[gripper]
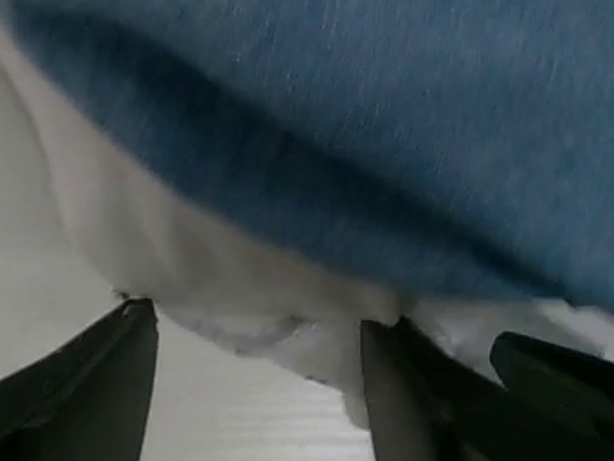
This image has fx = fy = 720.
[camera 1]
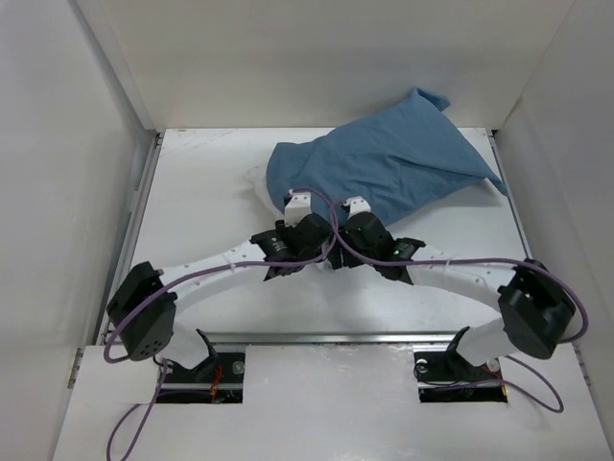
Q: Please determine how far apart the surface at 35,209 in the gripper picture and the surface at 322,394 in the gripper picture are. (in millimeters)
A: 119
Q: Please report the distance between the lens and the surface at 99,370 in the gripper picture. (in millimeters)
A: 108
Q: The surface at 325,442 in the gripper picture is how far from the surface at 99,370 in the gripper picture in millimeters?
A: 167
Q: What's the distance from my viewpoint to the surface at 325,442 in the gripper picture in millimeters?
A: 260
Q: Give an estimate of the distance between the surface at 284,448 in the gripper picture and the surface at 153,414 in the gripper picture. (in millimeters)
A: 49
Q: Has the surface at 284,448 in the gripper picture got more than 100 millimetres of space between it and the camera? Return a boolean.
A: true
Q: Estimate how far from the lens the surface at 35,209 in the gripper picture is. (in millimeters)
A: 235
